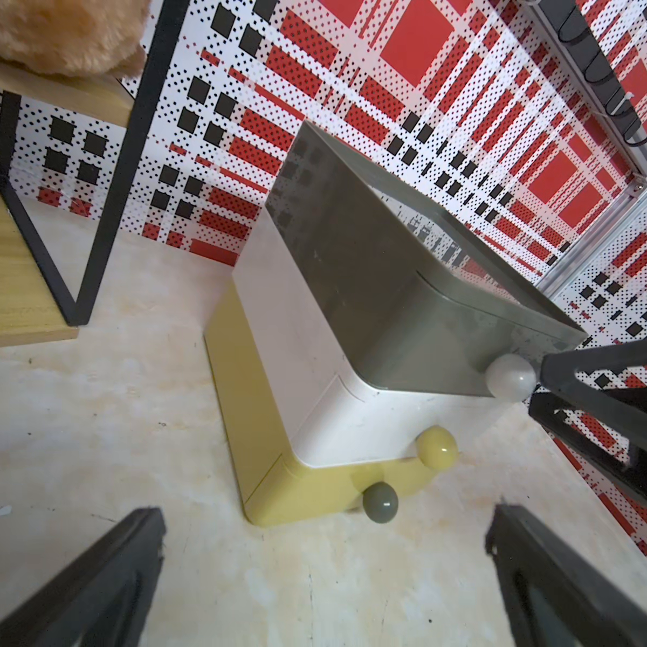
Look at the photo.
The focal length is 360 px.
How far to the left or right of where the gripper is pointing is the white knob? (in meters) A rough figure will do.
right by 0.11 m
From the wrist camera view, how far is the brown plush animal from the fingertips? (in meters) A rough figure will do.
0.20 m
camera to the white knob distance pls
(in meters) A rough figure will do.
0.22 m
